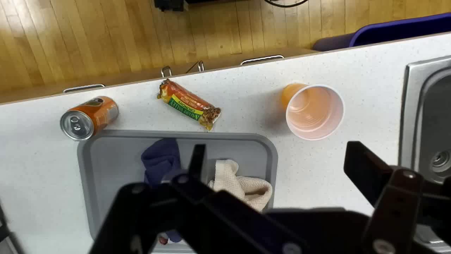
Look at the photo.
- Teleop here, how wide is the navy cloth located at 160,157 so I can set the jaws in centimeters?
- 7.2 centimetres
- What distance is the beige cloth located at 251,189 from the camera at in centimeters?
- 56.6 centimetres
- Checking: how far is the beige cloth located at 251,189 from the gray tray located at 111,167 in centimeters?
- 30.4 centimetres
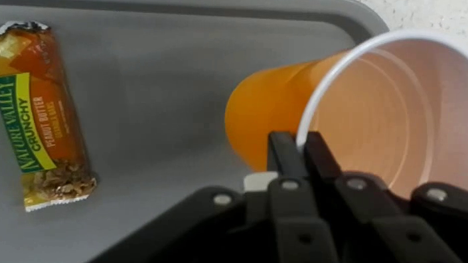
- Teleop here, how wide is the orange snack packet located at 22,60 so I can set the jaws in centimeters?
- 4.3 centimetres
- What distance is the orange snack packet located at 22,60 from the camera at in centimeters?
- 28.8 centimetres
- Checking: how far is the cup located at 399,101 from the orange snack packet located at 22,60 in centimeters?
- 20.9 centimetres
